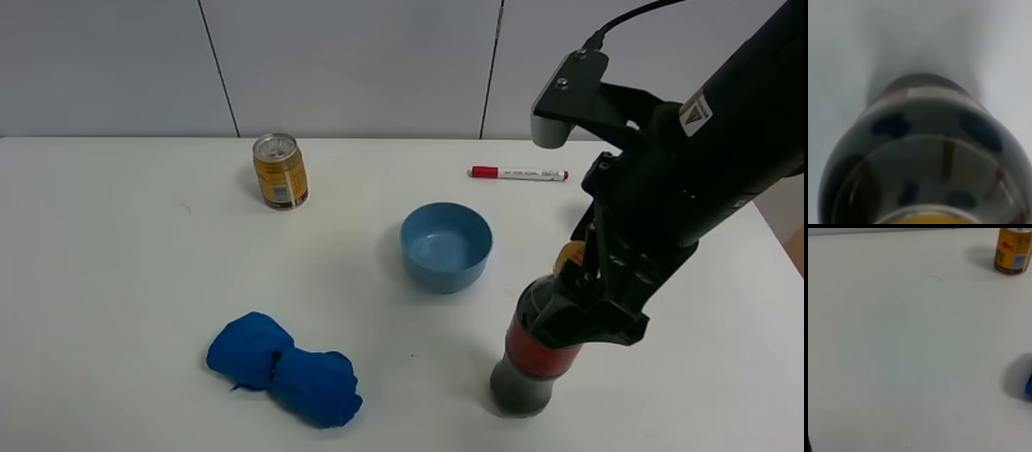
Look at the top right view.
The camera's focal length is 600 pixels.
depth order the spot at (818, 54) vs the bottle at (932, 170) - farther: spot at (818, 54)
depth order the spot at (932, 56) vs the spot at (988, 150) - farther: spot at (932, 56)
depth order the spot at (1009, 67) vs the spot at (875, 175) - farther: spot at (1009, 67)
camera depth of the spot at (920, 110) (centimetres): 17.7
distance camera to the spot at (1020, 200) (centimetres): 15.7
line length the spot at (988, 150) to the bottle at (932, 170) (centimetres): 1.9
